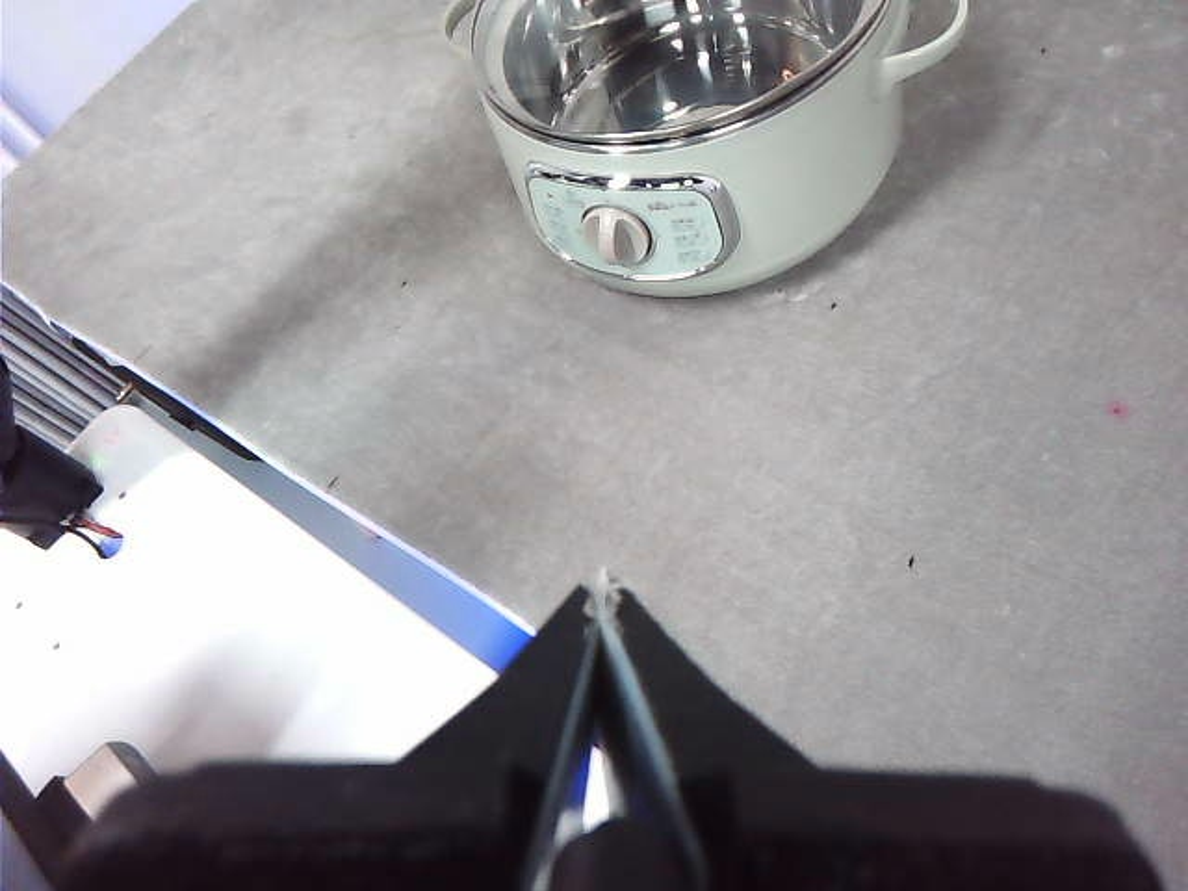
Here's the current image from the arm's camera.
Hey, how wide's the knob located at [617, 232]? Use inches. Leave out the unit.
1.1
How long is the knob located at [617, 232] please? Use inches. Leave out the unit.
1.5
What's the depth of the knob located at [617, 232] in this frame? Use inches. Leave out the unit.
17.3
Can you measure the lid located at [580, 69] to the knob located at [617, 232]? Use inches. Leave out the unit.
5.9
